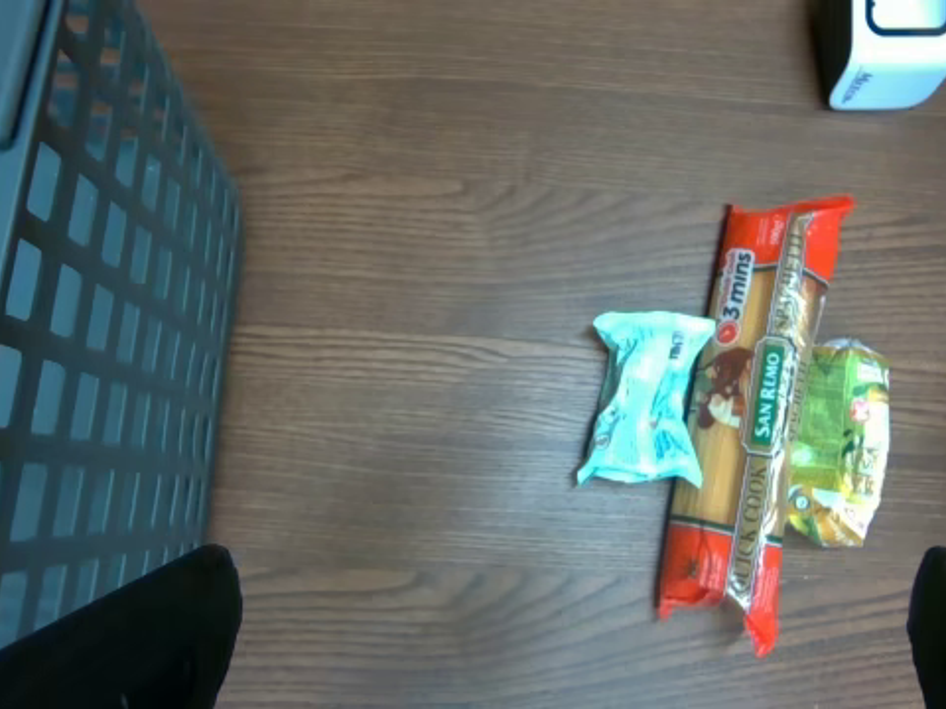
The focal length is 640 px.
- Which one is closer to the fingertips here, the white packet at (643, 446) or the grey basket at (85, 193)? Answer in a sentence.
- The fingertips lie closer to one of the white packet at (643, 446) and the grey basket at (85, 193): the grey basket.
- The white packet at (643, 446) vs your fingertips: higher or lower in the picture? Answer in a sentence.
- In the picture, the white packet at (643, 446) appears higher than the fingertips.
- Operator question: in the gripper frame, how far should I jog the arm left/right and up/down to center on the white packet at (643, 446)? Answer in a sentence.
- It's 5.0 cm right and 16.6 cm down in the gripper's frame.
